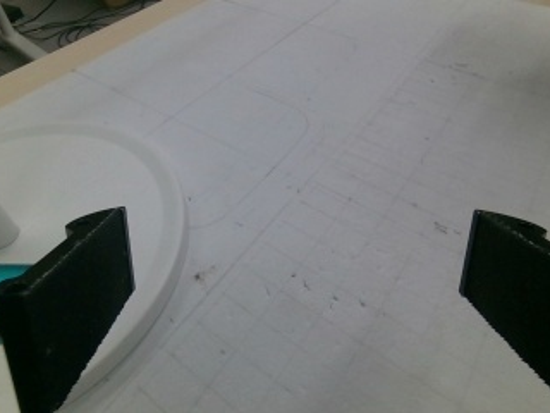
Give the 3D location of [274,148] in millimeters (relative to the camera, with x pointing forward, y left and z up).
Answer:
(275, 1, 42)

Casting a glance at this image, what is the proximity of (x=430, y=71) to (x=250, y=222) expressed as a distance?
0.235 meters

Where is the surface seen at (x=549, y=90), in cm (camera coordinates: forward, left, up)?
(32.6, -23.4, 9.9)

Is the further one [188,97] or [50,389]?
[188,97]

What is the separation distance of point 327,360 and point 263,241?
0.075m

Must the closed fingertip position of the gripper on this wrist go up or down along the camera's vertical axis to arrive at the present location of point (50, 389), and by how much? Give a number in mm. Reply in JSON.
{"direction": "down", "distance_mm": 24}

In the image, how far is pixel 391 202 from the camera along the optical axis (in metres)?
0.243

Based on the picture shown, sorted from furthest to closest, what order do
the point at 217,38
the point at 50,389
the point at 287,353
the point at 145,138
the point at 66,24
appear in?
the point at 66,24 > the point at 217,38 > the point at 145,138 > the point at 287,353 > the point at 50,389

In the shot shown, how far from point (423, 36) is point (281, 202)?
270mm

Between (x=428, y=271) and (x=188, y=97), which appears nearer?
(x=428, y=271)

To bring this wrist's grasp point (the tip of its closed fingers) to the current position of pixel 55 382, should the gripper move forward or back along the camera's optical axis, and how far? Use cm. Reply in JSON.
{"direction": "back", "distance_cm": 5.0}

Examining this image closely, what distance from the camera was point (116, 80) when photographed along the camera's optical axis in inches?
13.06

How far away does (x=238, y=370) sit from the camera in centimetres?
17.4

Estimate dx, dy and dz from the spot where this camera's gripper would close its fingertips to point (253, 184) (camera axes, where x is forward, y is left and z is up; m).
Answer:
(0.137, 0.020, 0.022)

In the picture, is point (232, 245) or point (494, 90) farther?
point (494, 90)

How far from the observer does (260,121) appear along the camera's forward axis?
0.969 feet

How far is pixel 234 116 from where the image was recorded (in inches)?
11.78

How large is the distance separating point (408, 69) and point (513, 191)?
155mm

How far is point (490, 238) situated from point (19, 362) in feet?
0.320

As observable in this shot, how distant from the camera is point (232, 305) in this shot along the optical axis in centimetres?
19.5

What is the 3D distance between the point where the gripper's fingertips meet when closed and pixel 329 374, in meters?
0.095

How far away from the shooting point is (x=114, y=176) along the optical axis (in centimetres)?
24.0

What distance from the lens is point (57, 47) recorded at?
1.666 meters

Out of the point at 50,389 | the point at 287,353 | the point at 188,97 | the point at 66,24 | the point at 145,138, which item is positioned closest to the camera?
the point at 50,389

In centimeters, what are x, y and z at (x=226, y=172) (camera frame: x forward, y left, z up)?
(25.7, 3.4, 2.3)

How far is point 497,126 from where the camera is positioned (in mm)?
294

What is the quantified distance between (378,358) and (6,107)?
34.1cm
